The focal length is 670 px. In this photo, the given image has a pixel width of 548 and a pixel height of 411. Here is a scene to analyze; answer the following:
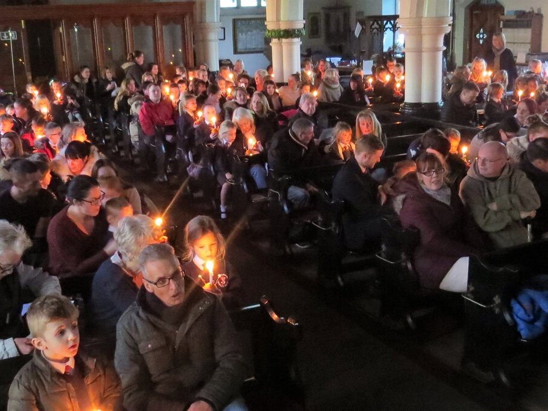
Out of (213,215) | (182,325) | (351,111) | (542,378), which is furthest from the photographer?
(351,111)

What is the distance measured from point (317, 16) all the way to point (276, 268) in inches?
669

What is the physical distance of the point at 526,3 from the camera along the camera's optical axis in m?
15.4

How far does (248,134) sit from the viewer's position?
23.1ft

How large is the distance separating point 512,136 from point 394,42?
1421 centimetres

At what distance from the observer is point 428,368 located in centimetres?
412

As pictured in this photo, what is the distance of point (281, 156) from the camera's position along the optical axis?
6083 mm

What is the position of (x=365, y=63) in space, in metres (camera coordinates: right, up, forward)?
(2.02, 3.16, 14.98)

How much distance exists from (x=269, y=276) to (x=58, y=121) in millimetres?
5500

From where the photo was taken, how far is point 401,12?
30.4 ft

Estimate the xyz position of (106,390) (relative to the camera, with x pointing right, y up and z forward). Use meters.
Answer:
(-0.66, -0.74, 2.67)

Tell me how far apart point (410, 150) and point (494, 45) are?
21.7 feet

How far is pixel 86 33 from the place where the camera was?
52.1ft

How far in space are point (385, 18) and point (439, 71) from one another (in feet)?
28.3

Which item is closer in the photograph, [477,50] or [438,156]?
[438,156]

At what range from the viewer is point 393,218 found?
4.31 meters

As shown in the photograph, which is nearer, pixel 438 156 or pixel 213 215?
pixel 438 156

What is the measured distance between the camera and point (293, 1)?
515 inches

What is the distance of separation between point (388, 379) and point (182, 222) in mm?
3872

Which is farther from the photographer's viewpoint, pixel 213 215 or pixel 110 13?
pixel 110 13

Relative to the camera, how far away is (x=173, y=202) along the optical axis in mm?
8189

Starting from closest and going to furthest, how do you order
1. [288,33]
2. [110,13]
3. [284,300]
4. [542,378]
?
[542,378]
[284,300]
[288,33]
[110,13]

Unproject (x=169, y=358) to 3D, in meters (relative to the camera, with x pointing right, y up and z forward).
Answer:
(-0.43, -0.63, 2.75)
